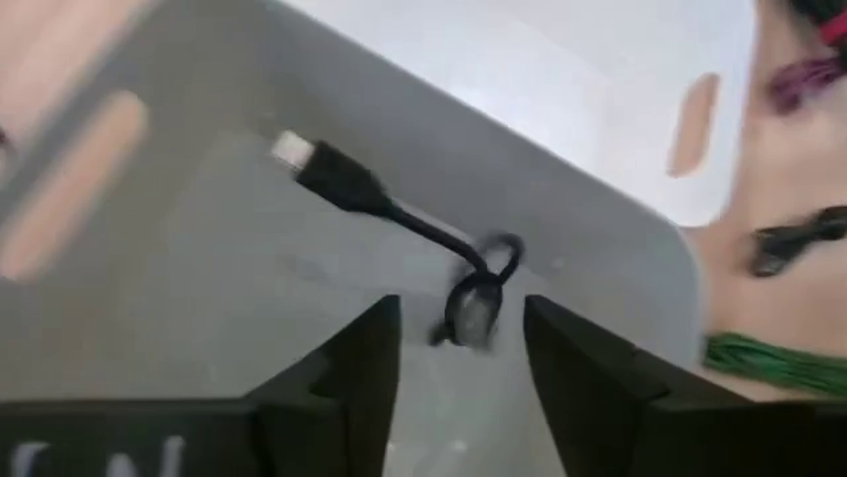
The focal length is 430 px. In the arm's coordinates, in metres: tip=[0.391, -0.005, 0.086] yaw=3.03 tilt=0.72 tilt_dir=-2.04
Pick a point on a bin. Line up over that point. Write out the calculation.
Bin: pixel (213, 270)
Where the gripper would land: (394, 345)
Gap right in the image ≈ -0.076 m
Gap up in the image ≈ 0.027 m
Image right, in the arm's axes = (cos(yaw), sin(yaw)) = (cos(3.03), sin(3.03)) = (-0.994, 0.111)
Image up, in the arm's axes = (-sin(yaw), cos(yaw)) = (-0.111, -0.994)
Move = gap right · image right + gap up · image up = -0.076 · (-0.994, 0.111) + 0.027 · (-0.111, -0.994) = (0.073, -0.035) m
Goal = tip + move = (0.391, -0.005) + (0.073, -0.035) = (0.464, -0.040) m
Distance to move = √(0.073² + (-0.035)²) = 0.081 m
Lined up already (within 0.02 m)? 0.081 ≥ 0.02, so no
